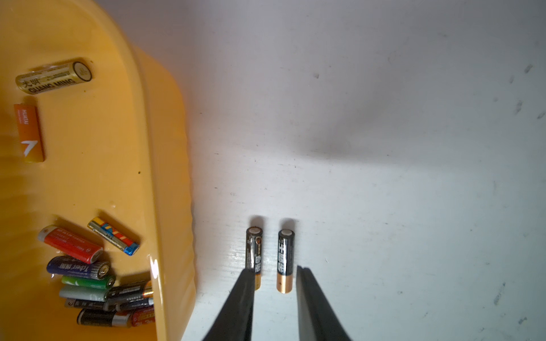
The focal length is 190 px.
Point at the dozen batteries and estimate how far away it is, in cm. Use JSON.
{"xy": [97, 280], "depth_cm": 16.8}
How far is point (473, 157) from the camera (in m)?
0.147
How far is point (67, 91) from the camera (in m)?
0.151
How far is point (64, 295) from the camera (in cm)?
17.1
